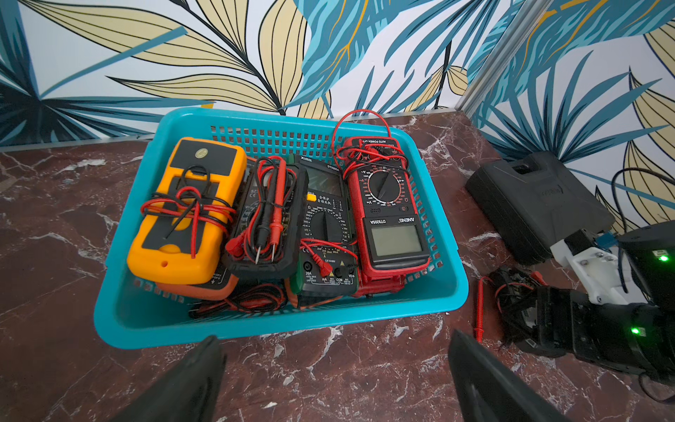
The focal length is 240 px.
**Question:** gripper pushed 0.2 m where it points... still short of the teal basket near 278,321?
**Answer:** no

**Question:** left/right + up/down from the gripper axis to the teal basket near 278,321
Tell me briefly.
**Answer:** Go 0.051 m to the left and 0.088 m down.

